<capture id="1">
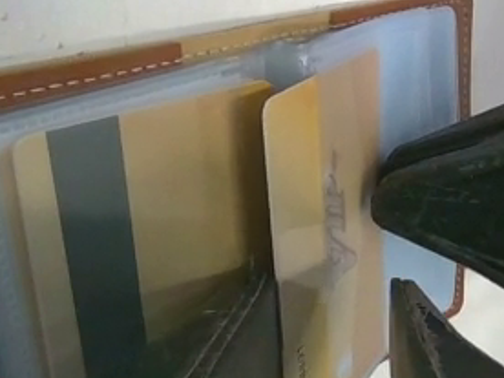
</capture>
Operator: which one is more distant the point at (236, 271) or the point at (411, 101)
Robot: point at (411, 101)
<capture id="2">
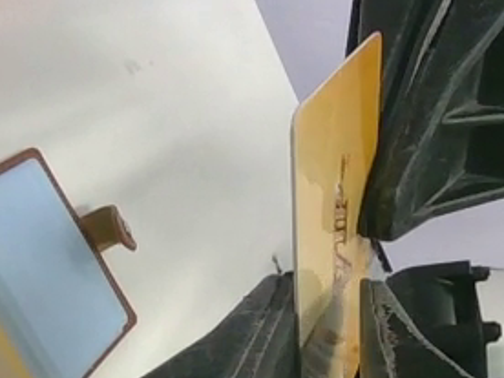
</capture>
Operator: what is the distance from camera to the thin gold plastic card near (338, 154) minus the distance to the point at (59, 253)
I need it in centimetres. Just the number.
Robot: -21.2
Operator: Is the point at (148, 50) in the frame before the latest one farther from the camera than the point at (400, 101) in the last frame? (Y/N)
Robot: N.
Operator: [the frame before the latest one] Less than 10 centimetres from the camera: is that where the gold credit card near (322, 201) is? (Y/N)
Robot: N.
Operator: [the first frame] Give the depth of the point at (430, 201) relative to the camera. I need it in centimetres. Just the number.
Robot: 16.7
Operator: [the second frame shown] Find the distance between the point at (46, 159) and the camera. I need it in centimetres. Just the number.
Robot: 37.2
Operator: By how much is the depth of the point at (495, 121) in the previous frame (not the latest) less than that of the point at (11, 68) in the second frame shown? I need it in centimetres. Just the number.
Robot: 20.0
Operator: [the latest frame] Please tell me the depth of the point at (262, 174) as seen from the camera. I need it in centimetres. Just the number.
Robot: 61.0
